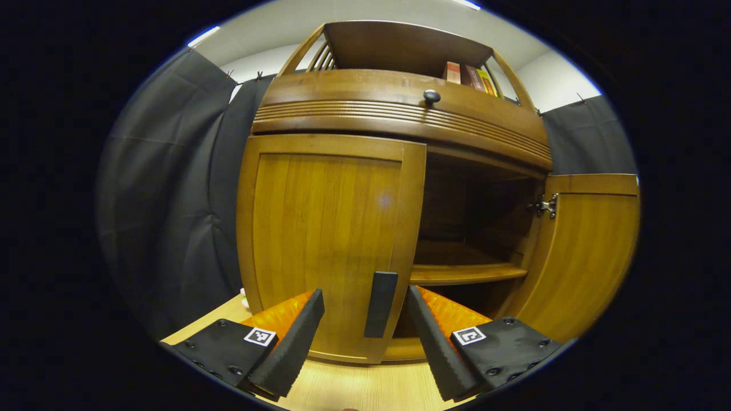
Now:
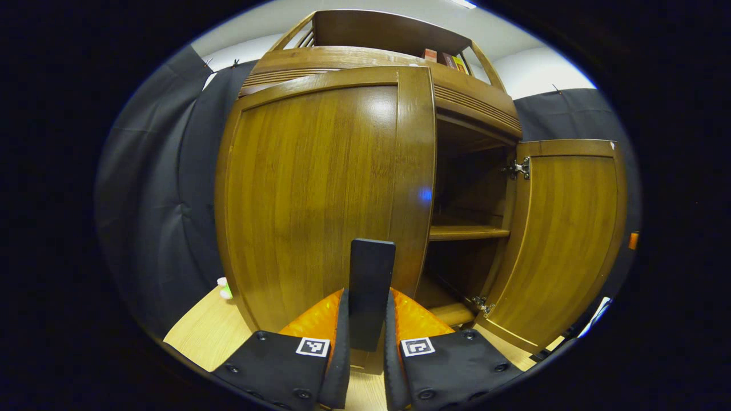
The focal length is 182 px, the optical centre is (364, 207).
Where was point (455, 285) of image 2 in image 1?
hidden
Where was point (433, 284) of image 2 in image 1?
hidden
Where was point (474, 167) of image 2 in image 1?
[501, 197]
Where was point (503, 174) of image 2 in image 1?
[530, 211]
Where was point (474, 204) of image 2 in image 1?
[498, 237]
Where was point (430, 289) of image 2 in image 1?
hidden
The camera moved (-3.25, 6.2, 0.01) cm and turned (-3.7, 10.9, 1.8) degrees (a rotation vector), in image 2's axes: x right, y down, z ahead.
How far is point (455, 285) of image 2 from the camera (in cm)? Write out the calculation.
Same point in image 1: hidden, so can't triangulate
Estimated depth ~ 48.9 cm
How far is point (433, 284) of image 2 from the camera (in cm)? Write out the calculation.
Same point in image 1: hidden, so can't triangulate
Estimated depth ~ 56.3 cm
